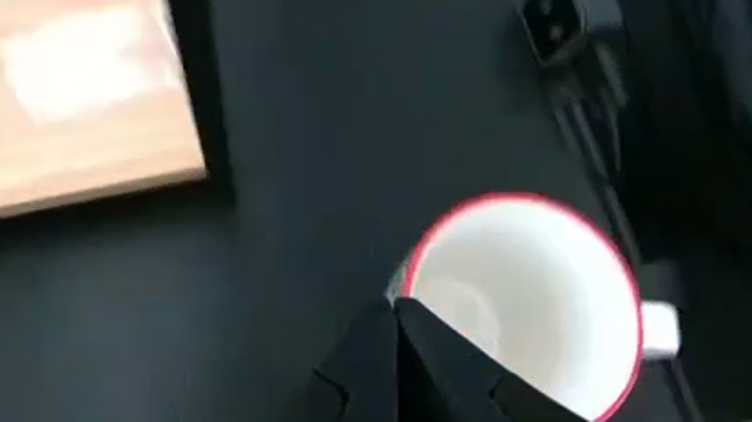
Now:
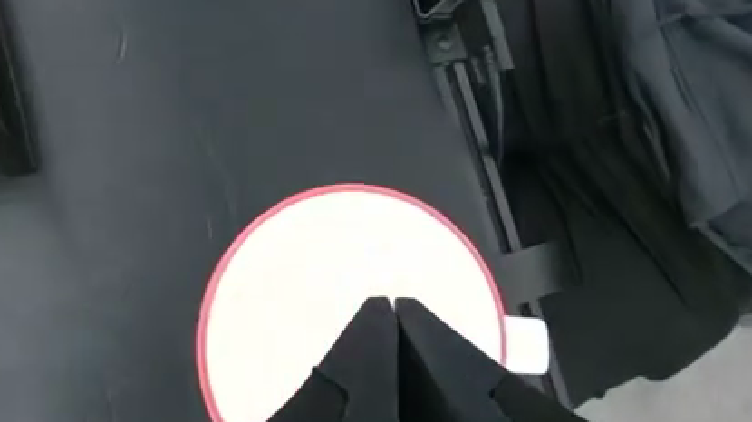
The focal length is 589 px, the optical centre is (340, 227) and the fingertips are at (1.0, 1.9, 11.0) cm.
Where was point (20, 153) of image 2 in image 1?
[226, 190]
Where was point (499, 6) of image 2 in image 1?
[613, 53]
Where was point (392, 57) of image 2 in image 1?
[515, 102]
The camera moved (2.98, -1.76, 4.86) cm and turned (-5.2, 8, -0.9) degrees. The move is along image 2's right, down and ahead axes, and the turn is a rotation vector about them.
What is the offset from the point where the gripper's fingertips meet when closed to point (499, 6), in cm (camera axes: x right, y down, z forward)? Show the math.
In image 1: (613, 53)
Lens distortion: small, but there's too little parallax to triangulate reliably
Estimated depth ≈ 28.1 cm
Right of the camera = (x - centre x) * depth / focal length = (499 - 340) * 28.1 / 589 = 7.6 cm
Down from the camera = (y - centre y) * depth / focal length = (6 - 227) * 28.1 / 589 = -10.5 cm
Offset = (right, down, depth) - fingertips = (7.6, -10.5, 28.1) - (1.0, 1.9, 11.0) = (6.6, -12.4, 17.1) cm
Between the fingers? no
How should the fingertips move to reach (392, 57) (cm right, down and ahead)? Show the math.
In image 1: (515, 102)
Lens distortion: small
Corrected for the turn = (515, 102) rotated by (5.2, -8, 0.9) degrees = (434, 52)
Shift in x = 434 - 392 = 42 px
Pixels from centre = 434 - 340 = 94 px
Depth = (focal length * move right - pixels from centre * move ahead) / shift = (589 * 2.98 - 94 * 4.86) / 42 = (1755.22 - 456.84) / 42 = 1298.38 / 42 = 30.9 cm
Right of the camera = (x - centre x) * depth / focal length = (392 - 340) * 30.9 / 589 = 2.7 cm
Down from the camera = (y - centre y) * depth / focal length = (57 - 227) * 30.9 / 589 = -8.9 cm
Offset = (right, down, depth) - fingertips = (2.7, -8.9, 30.9) - (1.0, 1.9, 11.0) = (1.7, -10.8, 19.9) cm
Between the fingers? no
